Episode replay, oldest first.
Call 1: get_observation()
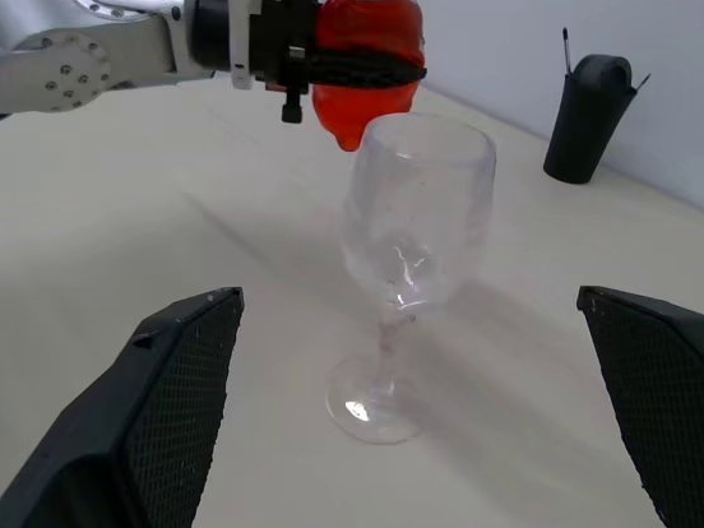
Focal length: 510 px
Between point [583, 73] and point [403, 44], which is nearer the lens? point [403, 44]
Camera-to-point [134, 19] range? roughly 270 mm
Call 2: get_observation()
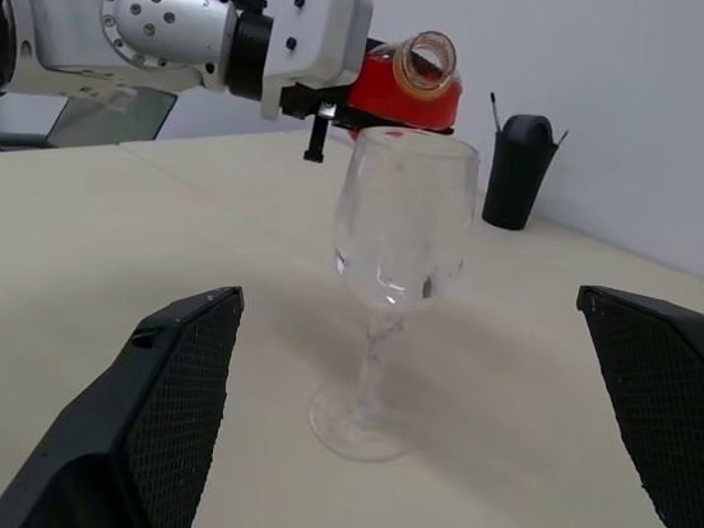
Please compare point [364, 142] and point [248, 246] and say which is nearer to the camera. point [364, 142]
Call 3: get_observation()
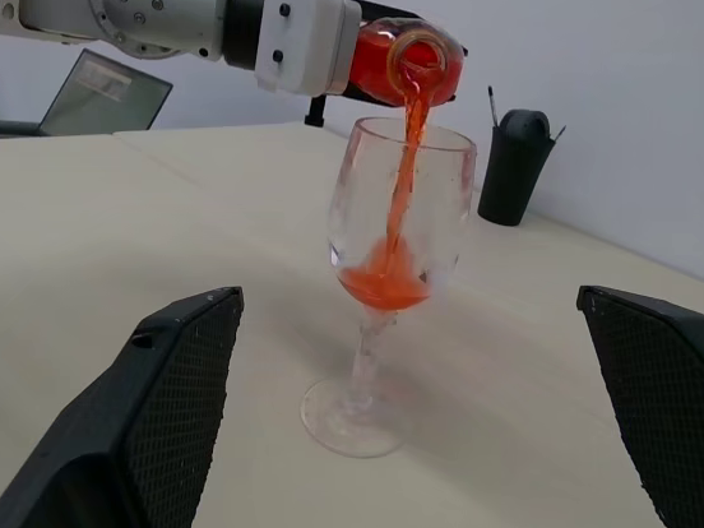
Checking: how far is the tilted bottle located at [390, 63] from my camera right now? roughly 252 mm
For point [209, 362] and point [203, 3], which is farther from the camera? point [203, 3]
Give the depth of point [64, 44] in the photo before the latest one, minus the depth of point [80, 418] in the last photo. 196 mm
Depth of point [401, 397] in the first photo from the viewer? roughly 327 mm
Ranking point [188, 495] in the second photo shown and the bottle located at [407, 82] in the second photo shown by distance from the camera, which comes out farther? the bottle located at [407, 82] in the second photo shown
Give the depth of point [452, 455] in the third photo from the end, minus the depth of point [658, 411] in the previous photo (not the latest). 221 mm
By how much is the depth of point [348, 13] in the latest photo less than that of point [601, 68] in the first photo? 337 mm
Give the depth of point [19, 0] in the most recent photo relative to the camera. roughly 247 mm
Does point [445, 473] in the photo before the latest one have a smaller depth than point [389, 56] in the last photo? no
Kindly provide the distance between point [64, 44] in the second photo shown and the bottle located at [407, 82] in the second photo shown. roughly 180 mm
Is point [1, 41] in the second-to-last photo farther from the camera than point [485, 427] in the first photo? no
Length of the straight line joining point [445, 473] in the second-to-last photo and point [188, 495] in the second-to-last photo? roughly 243 mm
